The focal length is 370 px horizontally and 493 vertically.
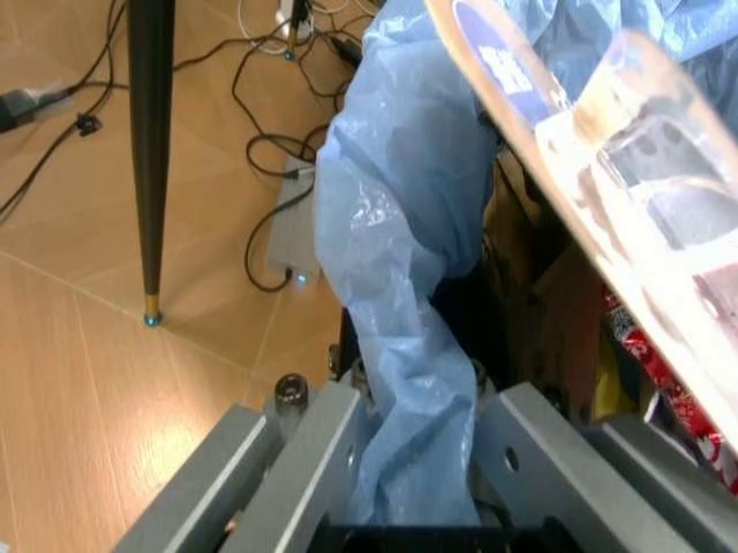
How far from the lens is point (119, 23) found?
104.6 cm

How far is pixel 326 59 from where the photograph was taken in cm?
125.3

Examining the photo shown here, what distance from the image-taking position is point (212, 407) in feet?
2.504

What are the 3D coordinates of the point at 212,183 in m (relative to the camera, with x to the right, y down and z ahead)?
(-0.393, -0.180, 0.951)

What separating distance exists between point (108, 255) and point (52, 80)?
1.349ft

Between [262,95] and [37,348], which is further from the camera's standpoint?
[262,95]

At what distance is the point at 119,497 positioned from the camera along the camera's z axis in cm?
66.6

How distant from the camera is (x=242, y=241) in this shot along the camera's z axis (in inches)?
36.19

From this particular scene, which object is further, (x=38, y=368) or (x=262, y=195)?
(x=262, y=195)

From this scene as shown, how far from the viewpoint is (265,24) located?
1222 millimetres

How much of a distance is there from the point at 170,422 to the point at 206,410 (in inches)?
2.69

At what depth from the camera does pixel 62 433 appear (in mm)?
673

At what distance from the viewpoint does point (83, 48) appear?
3.217ft

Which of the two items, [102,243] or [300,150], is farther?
[300,150]

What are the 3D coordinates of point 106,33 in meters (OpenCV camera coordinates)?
(-0.715, -0.502, 1.018)

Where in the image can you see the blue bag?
[403,289]

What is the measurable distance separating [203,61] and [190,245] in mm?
475

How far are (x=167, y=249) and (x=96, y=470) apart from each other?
14.29 inches
